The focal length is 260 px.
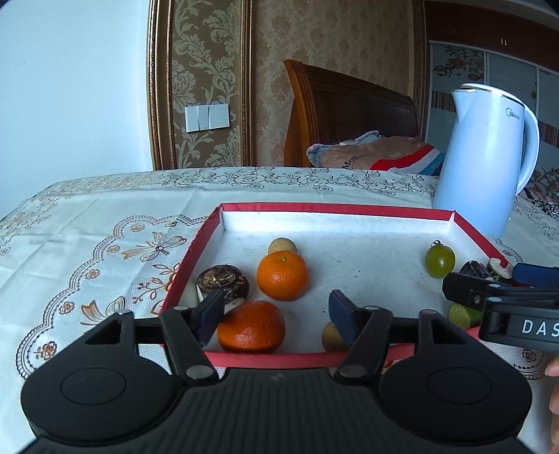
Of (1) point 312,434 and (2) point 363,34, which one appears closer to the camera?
(1) point 312,434

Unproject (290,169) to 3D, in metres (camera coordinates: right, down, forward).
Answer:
(0.029, -0.133, 0.547)

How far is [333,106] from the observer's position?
1197mm

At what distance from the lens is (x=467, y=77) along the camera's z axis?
2237 mm

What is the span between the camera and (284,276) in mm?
197

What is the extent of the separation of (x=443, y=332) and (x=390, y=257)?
200 millimetres

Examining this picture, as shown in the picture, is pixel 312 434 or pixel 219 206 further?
pixel 219 206

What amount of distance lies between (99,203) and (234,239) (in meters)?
0.292

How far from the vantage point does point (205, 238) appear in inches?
9.89

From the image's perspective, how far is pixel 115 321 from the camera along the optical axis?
0.263ft

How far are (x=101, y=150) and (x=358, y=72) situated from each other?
156.1 centimetres

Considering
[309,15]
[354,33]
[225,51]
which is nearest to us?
[225,51]

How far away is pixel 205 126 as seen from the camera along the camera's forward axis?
836mm

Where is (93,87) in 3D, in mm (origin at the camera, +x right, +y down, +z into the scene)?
(-565, -446, 566)

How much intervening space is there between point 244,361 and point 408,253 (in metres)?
0.221

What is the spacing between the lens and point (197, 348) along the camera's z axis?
0.070 metres

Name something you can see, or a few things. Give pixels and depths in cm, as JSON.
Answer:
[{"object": "red tray", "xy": [315, 208], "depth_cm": 30.1}]

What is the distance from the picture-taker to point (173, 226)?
0.321m
